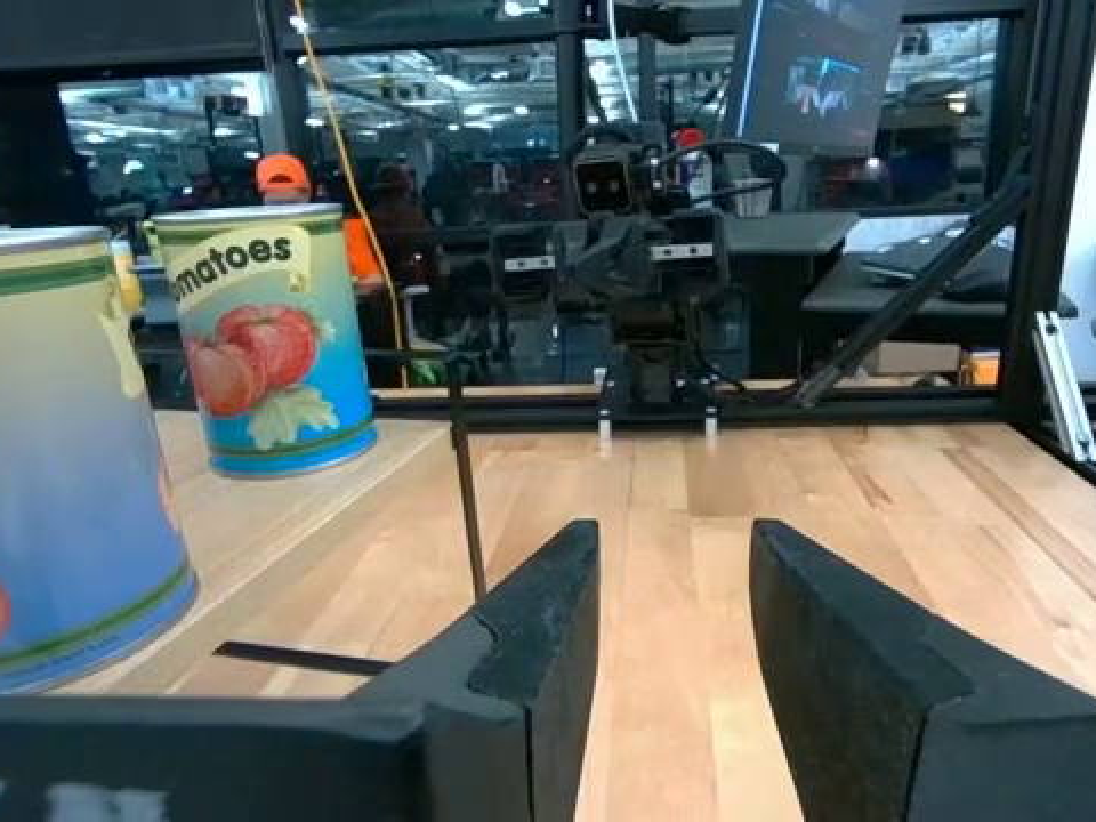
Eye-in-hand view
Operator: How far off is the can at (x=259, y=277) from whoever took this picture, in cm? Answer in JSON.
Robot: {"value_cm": 26.0}
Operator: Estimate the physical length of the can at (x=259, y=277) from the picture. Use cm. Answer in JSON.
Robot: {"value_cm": 9.7}
